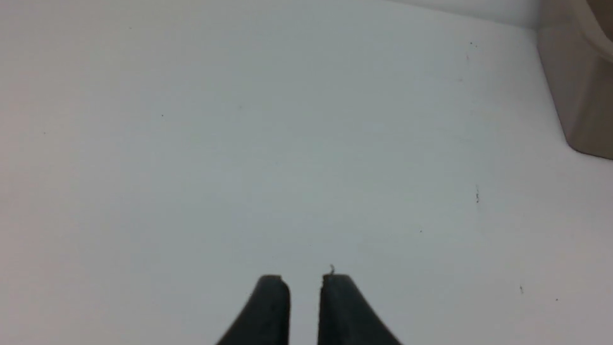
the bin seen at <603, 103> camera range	373mm
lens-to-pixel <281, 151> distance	363mm
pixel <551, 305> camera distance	308mm
